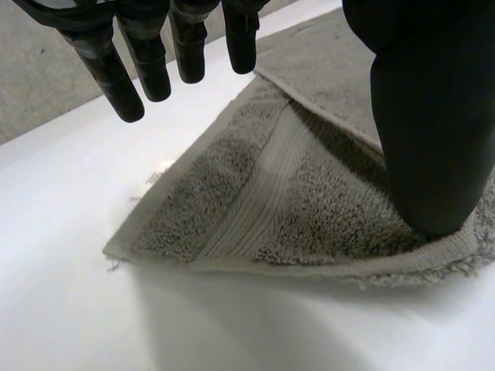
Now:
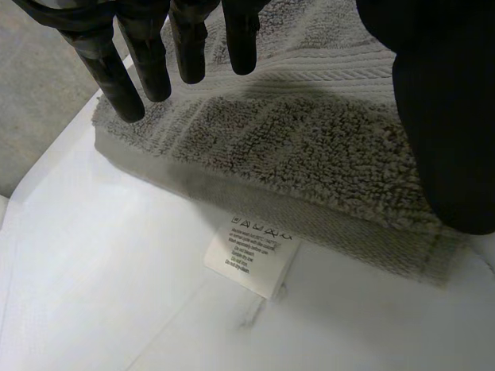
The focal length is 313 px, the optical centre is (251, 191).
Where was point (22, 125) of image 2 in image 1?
out of view
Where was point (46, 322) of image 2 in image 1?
out of view
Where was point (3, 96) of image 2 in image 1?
out of view
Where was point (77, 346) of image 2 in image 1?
out of view
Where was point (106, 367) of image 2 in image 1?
out of view
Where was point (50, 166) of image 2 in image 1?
out of view
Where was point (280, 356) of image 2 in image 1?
out of view
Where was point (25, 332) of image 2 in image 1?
out of view
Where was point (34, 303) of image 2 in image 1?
out of view
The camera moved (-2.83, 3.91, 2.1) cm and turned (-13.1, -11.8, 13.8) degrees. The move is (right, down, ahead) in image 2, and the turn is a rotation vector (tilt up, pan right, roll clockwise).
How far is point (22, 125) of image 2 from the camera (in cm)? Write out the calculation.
In image 1: out of view, so can't triangulate
Estimated depth ≈ 53.7 cm
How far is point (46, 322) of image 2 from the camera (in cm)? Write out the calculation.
In image 1: out of view, so can't triangulate
Estimated depth ≈ 24.6 cm
